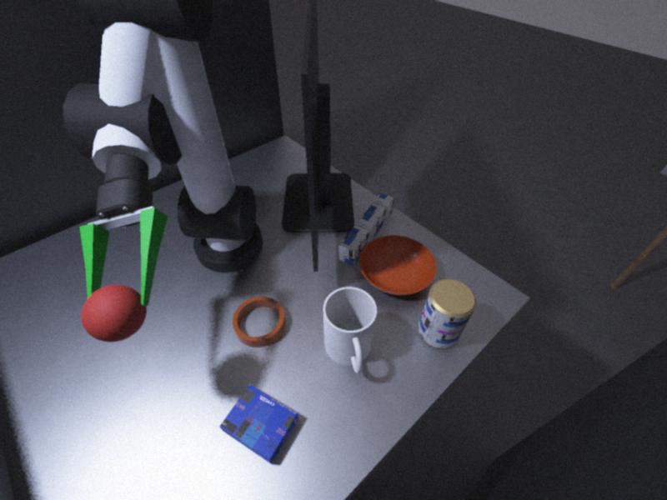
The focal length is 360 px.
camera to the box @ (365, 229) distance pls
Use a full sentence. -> The box @ (365, 229) is at a depth of 0.765 meters.
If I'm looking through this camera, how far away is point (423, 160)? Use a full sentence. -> The camera's distance to point (423, 160) comes out to 2.268 meters.
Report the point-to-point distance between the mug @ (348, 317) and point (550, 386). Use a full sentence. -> A straight line from the mug @ (348, 317) to point (550, 386) would be 1.079 meters long.
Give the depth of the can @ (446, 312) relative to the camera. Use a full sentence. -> The can @ (446, 312) has a depth from the camera of 0.554 meters.
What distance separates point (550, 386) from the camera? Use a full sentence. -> Point (550, 386) is at a depth of 1.306 meters.
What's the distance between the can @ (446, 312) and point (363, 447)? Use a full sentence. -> The vector from the can @ (446, 312) to point (363, 447) has a length of 0.236 meters.
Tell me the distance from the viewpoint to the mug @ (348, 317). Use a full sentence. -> The camera's distance to the mug @ (348, 317) comes out to 0.645 meters.
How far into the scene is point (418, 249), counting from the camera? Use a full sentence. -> In camera coordinates, point (418, 249) has a depth of 0.757 meters.
